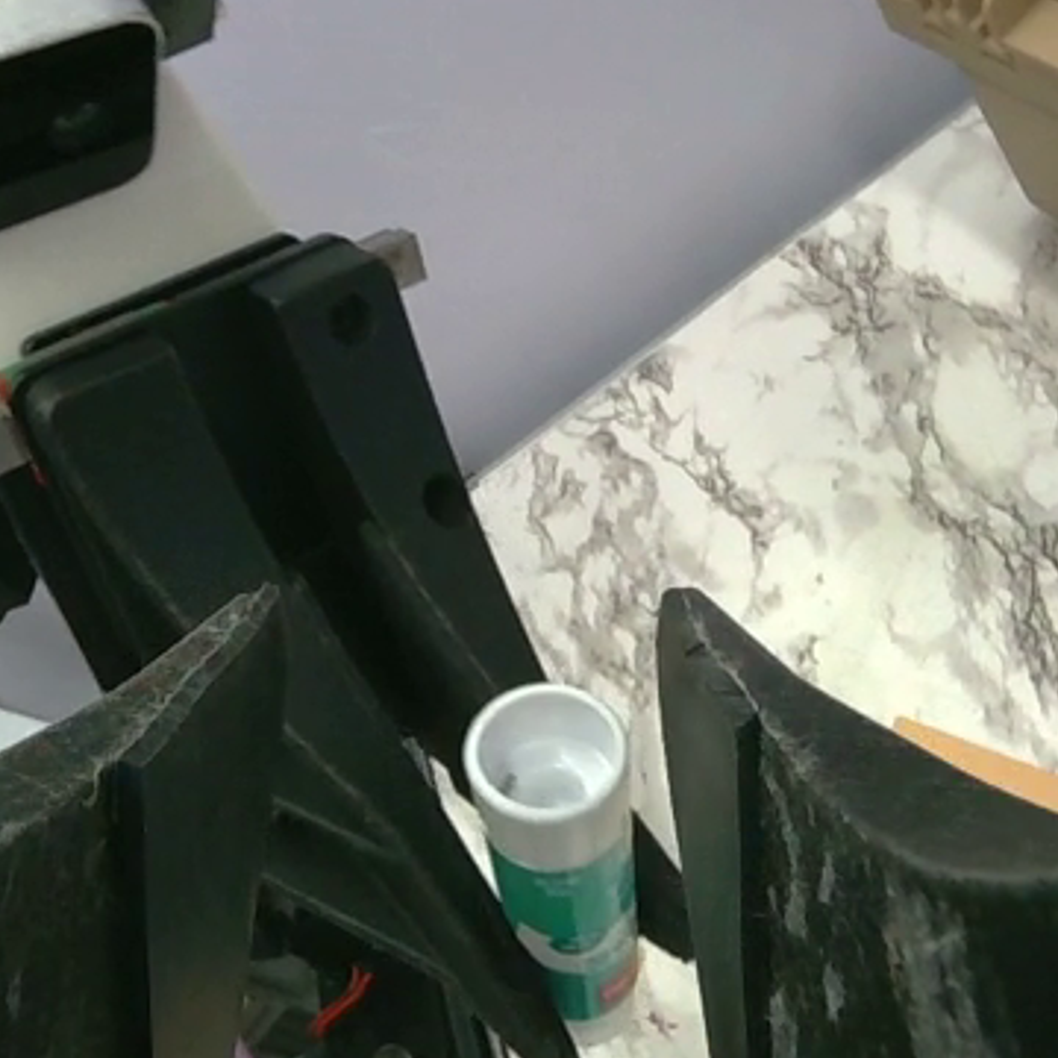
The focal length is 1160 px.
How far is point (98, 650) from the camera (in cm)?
19.6
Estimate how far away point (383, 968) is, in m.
0.588
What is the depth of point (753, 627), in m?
0.579
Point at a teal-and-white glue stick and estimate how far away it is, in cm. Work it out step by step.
Pixel: (548, 750)
Endpoints: (495, 868), (630, 860)
Size in pixels = √((630 − 495)² + (868 − 860)²) = 135 px
Real size ≈ 1.7 cm
Distance = focal length × real size ÷ size in pixels = 1160 × 1.7 ÷ 135 = 14.6 cm
